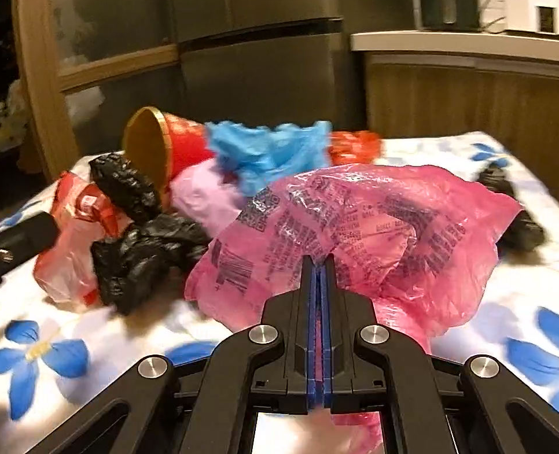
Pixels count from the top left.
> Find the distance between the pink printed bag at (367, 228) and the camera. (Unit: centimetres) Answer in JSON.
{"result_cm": 12.4}
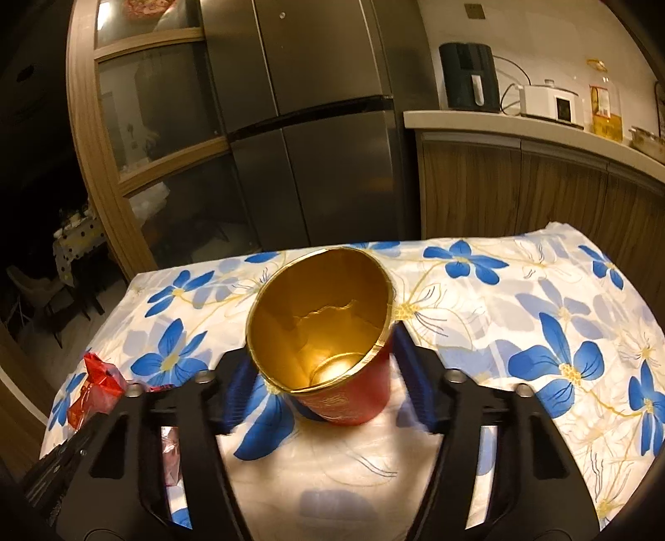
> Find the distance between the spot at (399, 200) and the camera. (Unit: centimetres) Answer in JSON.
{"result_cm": 68.1}
